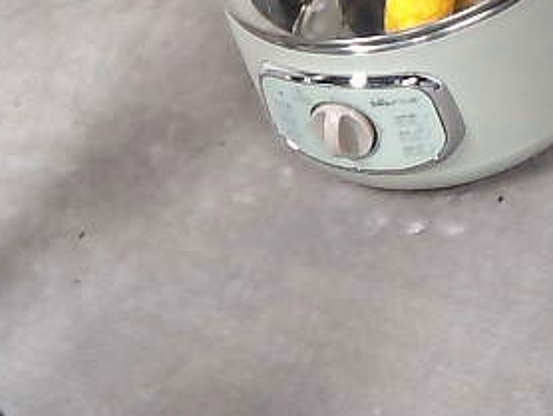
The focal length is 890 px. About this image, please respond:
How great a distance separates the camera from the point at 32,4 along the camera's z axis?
33.46 inches

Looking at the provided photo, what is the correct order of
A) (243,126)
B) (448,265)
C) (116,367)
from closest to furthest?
(448,265) < (116,367) < (243,126)

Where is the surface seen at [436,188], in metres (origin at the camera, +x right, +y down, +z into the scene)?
(0.101, -0.013, 0.564)

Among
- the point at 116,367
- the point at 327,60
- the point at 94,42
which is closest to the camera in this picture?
the point at 327,60

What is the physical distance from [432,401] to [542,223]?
127 millimetres

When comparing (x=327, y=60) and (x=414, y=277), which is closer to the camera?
(x=327, y=60)

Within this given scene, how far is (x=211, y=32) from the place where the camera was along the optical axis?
2.410 feet

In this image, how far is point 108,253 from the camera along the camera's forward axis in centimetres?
62.8

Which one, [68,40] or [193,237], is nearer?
[193,237]

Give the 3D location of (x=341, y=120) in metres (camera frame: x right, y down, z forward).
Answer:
(0.036, -0.048, 0.497)

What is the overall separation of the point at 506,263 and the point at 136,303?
24.1 cm

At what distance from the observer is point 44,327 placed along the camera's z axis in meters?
0.607

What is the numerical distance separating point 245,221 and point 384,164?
0.124 metres

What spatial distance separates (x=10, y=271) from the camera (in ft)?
2.133

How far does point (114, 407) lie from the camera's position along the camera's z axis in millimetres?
549

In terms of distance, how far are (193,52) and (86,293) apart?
22.5 cm

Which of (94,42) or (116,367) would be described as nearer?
(116,367)

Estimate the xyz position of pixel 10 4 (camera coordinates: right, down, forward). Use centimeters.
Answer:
(-24.7, -18.9, 86.3)

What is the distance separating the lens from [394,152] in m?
0.508

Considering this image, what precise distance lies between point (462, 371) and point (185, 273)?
0.660 ft

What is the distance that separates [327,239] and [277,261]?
3.5 centimetres

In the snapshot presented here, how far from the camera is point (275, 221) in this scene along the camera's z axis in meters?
0.594

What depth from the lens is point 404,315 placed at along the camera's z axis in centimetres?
51.7
